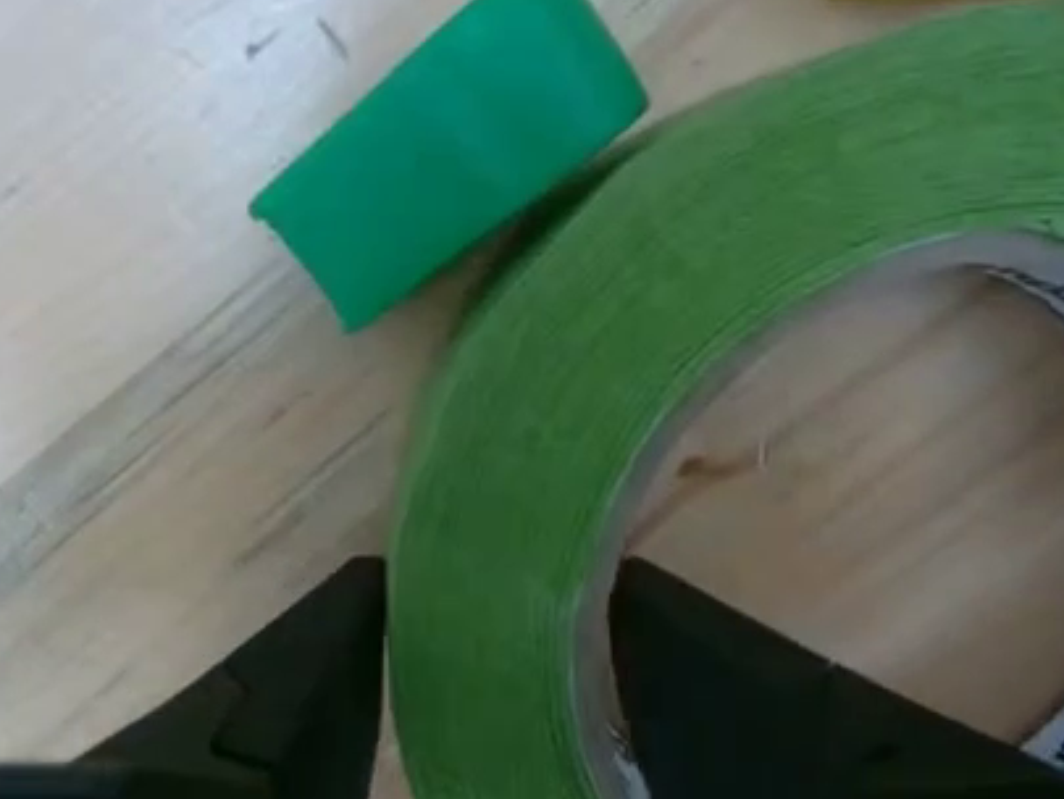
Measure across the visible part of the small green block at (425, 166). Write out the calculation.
True span ≈ 3.6 cm
Edges: (303, 267), (602, 23)
Span in pixels = √((602 - 303)² + (267 - 23)²) = 386 px
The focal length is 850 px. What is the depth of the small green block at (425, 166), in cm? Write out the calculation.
Depth = focal length × true span / span in pixels = 850 × 3.6 / 386 = 7.9 cm
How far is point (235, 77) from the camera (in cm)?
9.4
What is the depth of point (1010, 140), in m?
0.07
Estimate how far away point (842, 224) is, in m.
0.07
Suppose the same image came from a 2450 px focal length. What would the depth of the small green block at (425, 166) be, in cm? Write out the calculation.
Depth = focal length × true span / span in pixels = 2450 × 3.6 / 386 = 22.8 cm
